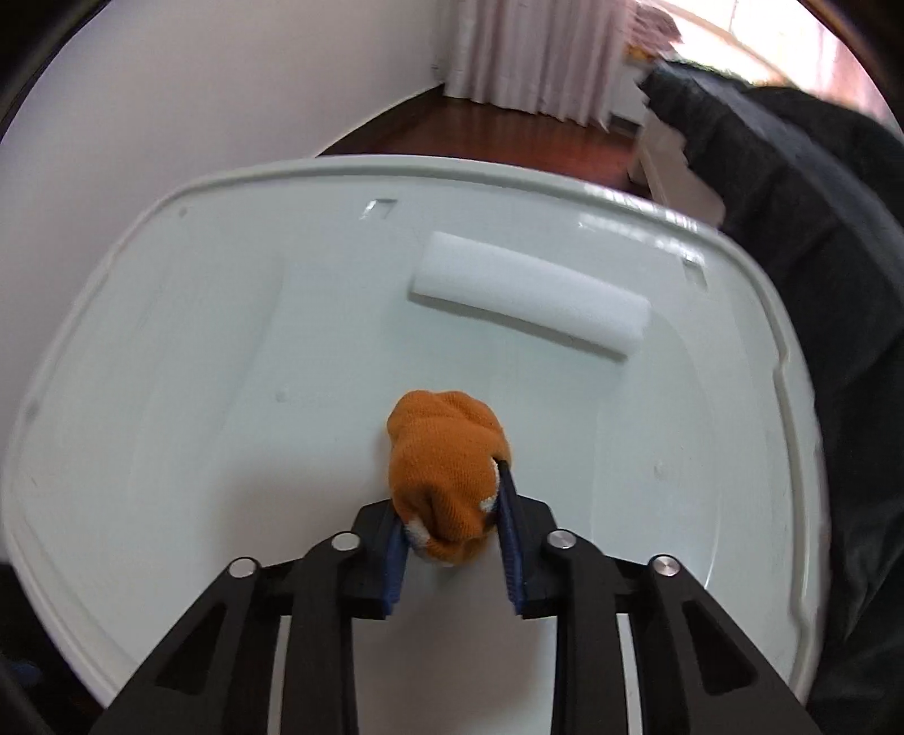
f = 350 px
the orange balled-up sock width (millimetres) = 31
depth reading for the white foam block (millimetres) = 160
estimated 3D distance, the white foam block at (531, 300) to the white table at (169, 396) (millimetres) = 202
distance camera to the white table (millimetres) = 146
